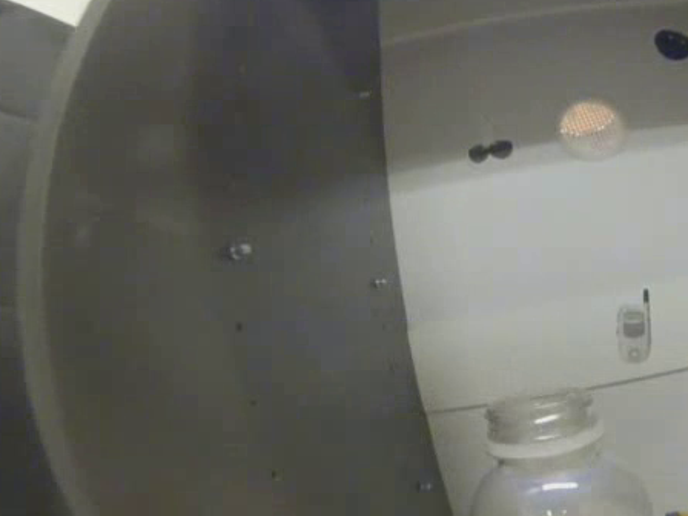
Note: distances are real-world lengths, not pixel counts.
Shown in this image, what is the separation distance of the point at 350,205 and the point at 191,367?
205mm

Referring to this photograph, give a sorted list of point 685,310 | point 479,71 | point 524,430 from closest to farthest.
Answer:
point 524,430
point 685,310
point 479,71

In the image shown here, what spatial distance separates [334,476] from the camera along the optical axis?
0.769 ft

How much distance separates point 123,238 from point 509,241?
311 mm

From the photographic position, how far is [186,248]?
182 millimetres

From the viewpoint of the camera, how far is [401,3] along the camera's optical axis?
457mm

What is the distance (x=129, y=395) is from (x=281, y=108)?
0.634ft

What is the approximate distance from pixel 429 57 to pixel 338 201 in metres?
0.22

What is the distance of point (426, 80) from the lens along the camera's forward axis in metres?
0.43

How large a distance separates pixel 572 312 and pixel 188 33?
342 mm

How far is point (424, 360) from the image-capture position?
1.300 feet

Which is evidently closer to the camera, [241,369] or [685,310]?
[241,369]

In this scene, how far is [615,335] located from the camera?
1.104ft

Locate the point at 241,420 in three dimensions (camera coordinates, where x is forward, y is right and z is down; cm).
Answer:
(18.7, -4.6, 7.1)

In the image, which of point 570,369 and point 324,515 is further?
point 570,369

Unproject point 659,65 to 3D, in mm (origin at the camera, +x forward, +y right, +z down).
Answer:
(343, 266, -206)

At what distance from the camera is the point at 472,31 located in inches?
16.52

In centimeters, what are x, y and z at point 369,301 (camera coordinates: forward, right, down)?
(34.4, 1.7, 3.4)

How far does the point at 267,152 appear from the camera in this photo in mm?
250

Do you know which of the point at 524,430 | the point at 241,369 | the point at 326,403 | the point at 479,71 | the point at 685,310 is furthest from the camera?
the point at 479,71

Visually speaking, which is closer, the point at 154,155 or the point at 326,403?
the point at 154,155

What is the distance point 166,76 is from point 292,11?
149 mm

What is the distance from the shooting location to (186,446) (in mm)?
154
